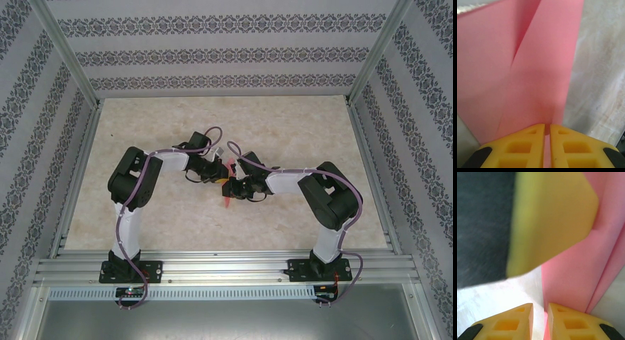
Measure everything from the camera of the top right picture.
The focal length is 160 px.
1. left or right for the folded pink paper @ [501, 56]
left
